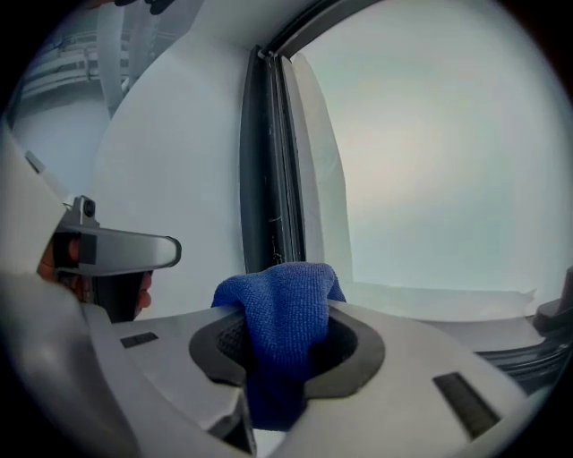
Depth estimate for the spot at pixel (x=326, y=319), please. Measure in cm. Roughly is fine.
Answer: about 7 cm
Depth estimate for the spot at pixel (x=253, y=190), please. Measure in cm. Roughly is fine.
Answer: about 21 cm
Depth estimate for the spot at pixel (x=202, y=172), please. Measure in cm. Roughly is fine.
Answer: about 20 cm
Depth estimate for the spot at pixel (x=321, y=342), please. Measure in cm. Roughly is fine.
Answer: about 7 cm
Depth estimate for the upright bar at (x=265, y=170), please. Measure in cm. Roughly is fine.
Answer: about 22 cm
